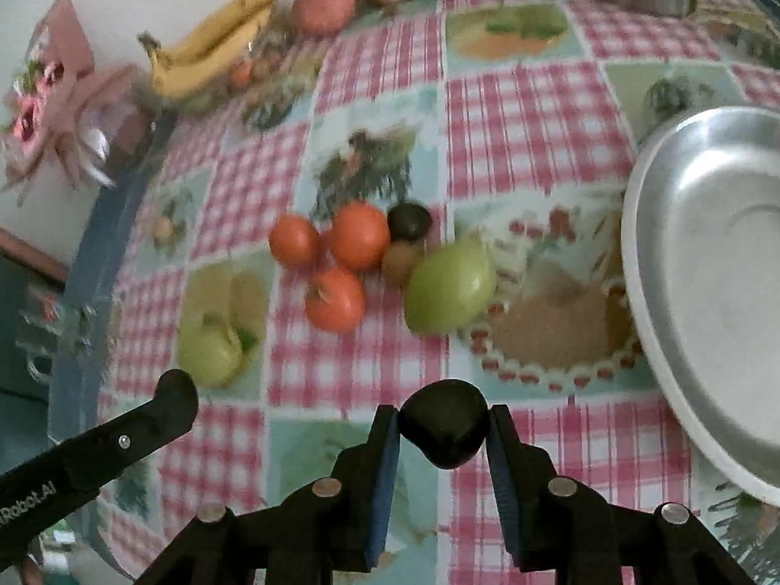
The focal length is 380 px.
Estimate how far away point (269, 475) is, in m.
0.211
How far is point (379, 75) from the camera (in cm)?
28.7
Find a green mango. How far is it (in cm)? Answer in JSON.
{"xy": [450, 286], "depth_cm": 17.7}
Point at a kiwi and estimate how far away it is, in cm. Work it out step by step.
Position in the image: (401, 261)
Opposite edges: (386, 282), (410, 244)
Span in pixels = √((410 − 386)² + (282 − 244)²) = 45 px
Physical span ≈ 2.5 cm
Depth = focal length × physical span / span in pixels = 380 × 2.5 / 45 = 21.1 cm
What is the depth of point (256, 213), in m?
0.282
